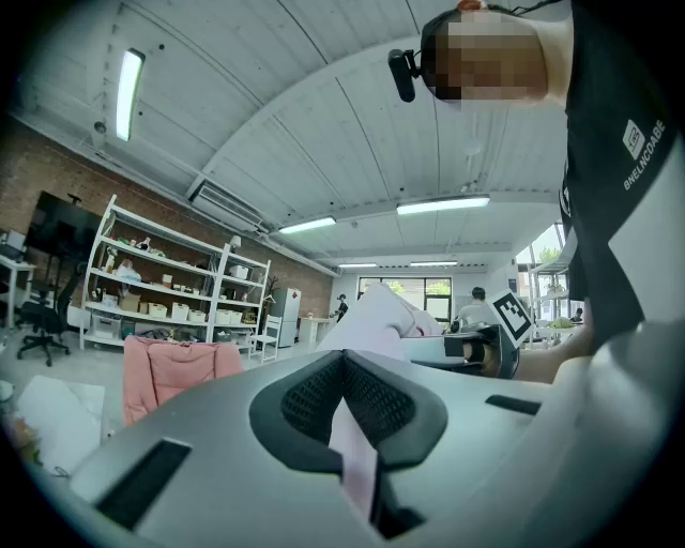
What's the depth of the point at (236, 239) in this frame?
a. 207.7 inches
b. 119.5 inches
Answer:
b
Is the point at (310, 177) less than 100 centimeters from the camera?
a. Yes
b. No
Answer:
b
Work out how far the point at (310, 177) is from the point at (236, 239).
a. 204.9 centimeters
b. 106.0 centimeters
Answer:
a
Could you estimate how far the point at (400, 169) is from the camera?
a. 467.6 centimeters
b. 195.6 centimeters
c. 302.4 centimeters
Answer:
b
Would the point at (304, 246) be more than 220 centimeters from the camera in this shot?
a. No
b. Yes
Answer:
b
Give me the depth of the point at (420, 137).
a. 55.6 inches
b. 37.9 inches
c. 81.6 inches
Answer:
a
